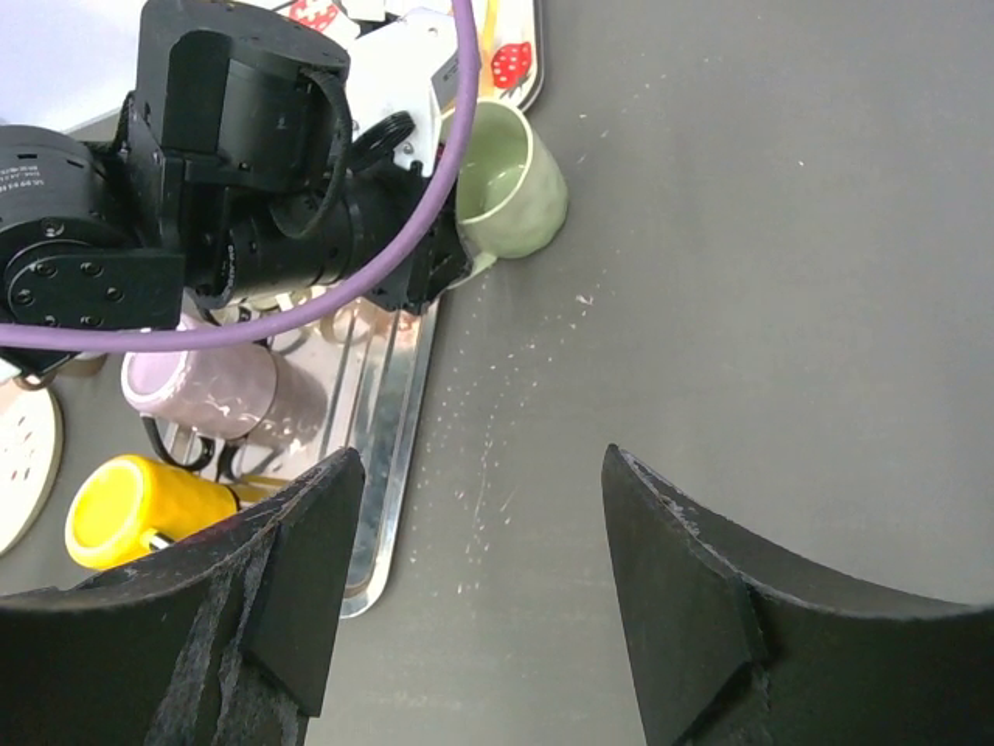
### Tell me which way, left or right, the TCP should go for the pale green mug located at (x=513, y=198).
right

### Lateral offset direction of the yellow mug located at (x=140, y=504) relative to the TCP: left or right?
left

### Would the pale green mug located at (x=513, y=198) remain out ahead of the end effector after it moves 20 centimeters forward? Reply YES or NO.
YES

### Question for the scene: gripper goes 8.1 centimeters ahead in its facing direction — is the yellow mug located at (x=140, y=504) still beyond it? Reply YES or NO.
YES

